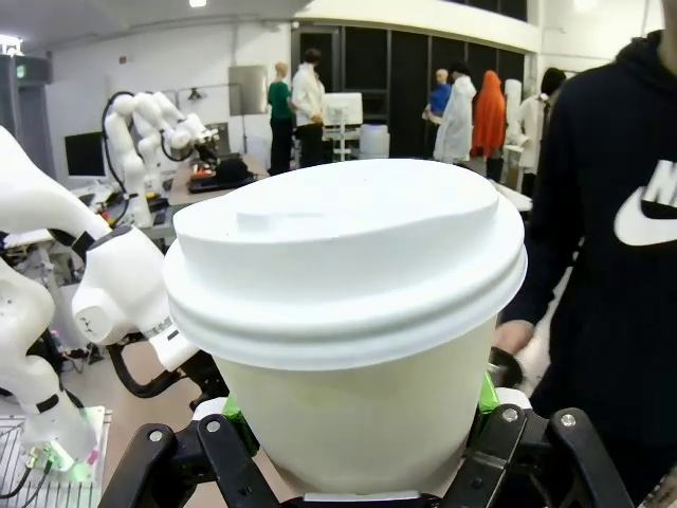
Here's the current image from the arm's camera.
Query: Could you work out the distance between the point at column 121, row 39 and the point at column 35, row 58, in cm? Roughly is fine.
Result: About 145cm.
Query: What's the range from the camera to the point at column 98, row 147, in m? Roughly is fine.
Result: About 2.36m.
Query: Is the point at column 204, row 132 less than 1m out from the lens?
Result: No.
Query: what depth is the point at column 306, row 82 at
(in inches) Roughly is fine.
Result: About 150in.
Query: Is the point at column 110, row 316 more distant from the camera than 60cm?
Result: No.
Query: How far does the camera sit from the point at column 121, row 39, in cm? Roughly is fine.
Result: About 465cm.
